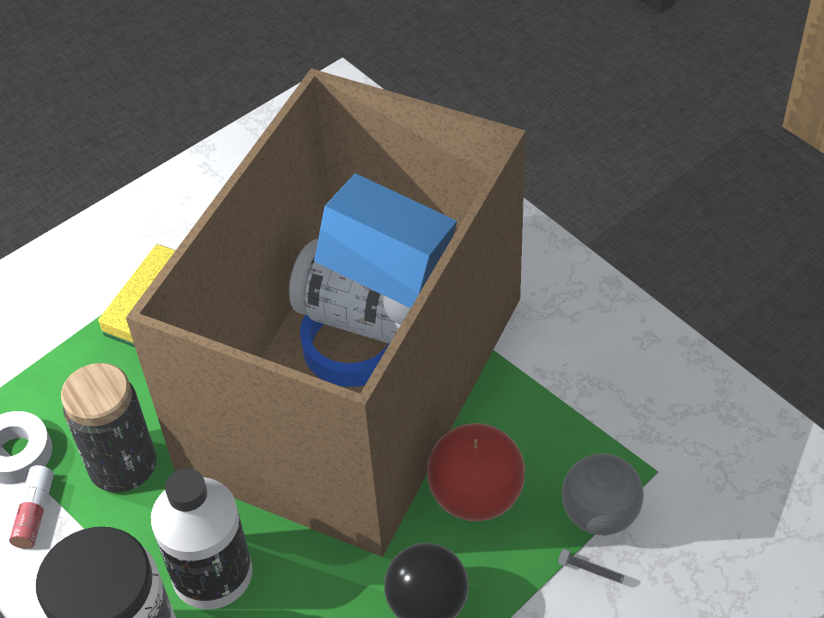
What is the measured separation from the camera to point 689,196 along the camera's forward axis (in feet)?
7.470

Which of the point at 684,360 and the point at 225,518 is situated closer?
the point at 225,518

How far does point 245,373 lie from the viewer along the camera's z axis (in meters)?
1.039

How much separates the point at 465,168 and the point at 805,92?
1.228 meters

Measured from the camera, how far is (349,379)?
1.266 m

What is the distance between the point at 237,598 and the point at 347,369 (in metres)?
0.228

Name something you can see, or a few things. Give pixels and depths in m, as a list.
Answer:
- box (382, 239): 1.115 m
- ball (602, 494): 1.126 m

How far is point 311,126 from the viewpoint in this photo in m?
1.242

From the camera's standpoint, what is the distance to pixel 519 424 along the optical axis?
124.6 centimetres

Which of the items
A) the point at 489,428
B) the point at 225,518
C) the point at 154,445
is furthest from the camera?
the point at 154,445

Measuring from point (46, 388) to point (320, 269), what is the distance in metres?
0.281

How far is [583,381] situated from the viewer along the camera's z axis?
127.3 centimetres

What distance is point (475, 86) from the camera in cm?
246.0

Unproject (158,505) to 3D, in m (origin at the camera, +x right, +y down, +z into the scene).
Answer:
(-0.195, 0.152, 1.087)

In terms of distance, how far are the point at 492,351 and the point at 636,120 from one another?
1191mm

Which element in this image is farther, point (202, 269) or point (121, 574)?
point (202, 269)

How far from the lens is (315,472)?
1.108 meters

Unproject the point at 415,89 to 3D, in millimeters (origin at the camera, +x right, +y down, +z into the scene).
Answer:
(7, -383, 2461)
